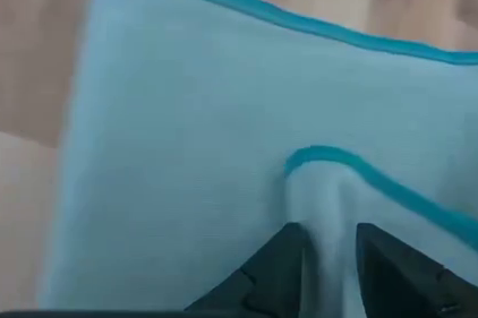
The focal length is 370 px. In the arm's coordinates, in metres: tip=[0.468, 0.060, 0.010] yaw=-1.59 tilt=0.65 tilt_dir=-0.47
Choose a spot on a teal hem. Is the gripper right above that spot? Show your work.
Teal hem: pixel (349, 35)
Going straight down, the gripper lands at: (308, 238)
Offset right in the image ≈ 0.018 m
Offset up in the image ≈ 0.080 m
Image right, in the arm's axes = (cos(yaw), sin(yaw)) = (cos(-1.59), sin(-1.59)) = (-0.019, -1.000)
Image up, in the arm's axes = (-sin(yaw), cos(yaw)) = (1.000, -0.019)
Move = offset right × image right + offset up × image up = 0.018 × (-0.019, -1.000) + 0.080 × (1.000, -0.019) = (0.080, -0.020) m
Target = tip + move = (0.468, 0.060) + (0.080, -0.020) = (0.548, 0.040) m
Length of the move = √(0.080² + (-0.020)²) = 0.082 m
Lined up (within 0.02 m)? 0.082 ≥ 0.02, so no
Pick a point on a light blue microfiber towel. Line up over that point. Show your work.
Light blue microfiber towel: pixel (263, 119)
Going straight down, the gripper lands at: (308, 238)
Offset right in the image ≈ -0.016 m
Offset up in the image ≈ 0.042 m
Image right, in the arm's axes = (cos(yaw), sin(yaw)) = (cos(-1.59), sin(-1.59)) = (-0.019, -1.000)
Image up, in the arm's axes = (-sin(yaw), cos(yaw)) = (1.000, -0.019)
Move = offset right × image right + offset up × image up = -0.016 × (-0.019, -1.000) + 0.042 × (1.000, -0.019) = (0.042, 0.015) m
Target = tip + move = (0.468, 0.060) + (0.042, 0.015) = (0.510, 0.075) m
Length of the move = √(0.042² + 0.015²) = 0.045 m
Lined up already (within 0.02 m)? 0.045 ≥ 0.02, so no
